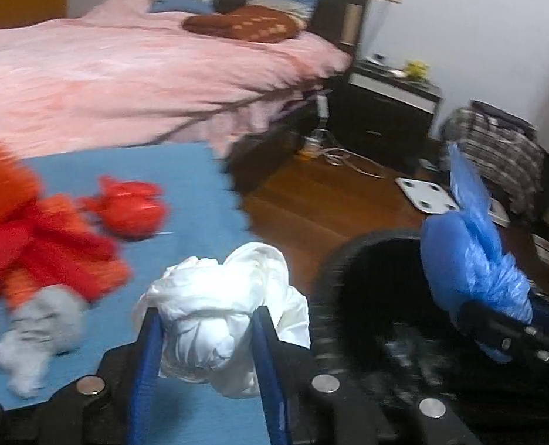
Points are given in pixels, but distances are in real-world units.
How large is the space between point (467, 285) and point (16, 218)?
0.319 metres

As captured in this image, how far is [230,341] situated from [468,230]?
0.461 feet

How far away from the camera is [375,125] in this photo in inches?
69.97

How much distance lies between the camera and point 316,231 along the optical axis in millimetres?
1268

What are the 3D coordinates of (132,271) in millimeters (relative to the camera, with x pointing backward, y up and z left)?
(-285, -42, 119)

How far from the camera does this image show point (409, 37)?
70.59 inches

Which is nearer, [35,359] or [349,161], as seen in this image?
[35,359]

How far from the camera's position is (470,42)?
1649mm

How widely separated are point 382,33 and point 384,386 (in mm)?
2009

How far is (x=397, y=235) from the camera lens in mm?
380

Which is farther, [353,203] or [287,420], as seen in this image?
[353,203]

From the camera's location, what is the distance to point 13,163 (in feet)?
0.697

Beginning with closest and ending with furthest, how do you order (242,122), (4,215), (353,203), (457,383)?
(4,215)
(457,383)
(242,122)
(353,203)

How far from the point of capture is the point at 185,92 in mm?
821

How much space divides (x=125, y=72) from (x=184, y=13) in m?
1.392

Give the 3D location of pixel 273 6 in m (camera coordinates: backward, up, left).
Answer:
(-1.786, 1.220, -0.046)

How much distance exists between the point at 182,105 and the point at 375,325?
65.9 centimetres

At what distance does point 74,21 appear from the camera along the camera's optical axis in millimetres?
1624

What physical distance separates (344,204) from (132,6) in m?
1.824

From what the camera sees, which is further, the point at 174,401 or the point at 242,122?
the point at 242,122

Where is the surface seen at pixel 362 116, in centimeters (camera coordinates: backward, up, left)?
(-178.3, 54.4, -47.3)

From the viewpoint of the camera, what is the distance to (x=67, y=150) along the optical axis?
0.537m

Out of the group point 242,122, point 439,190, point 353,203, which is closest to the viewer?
point 242,122
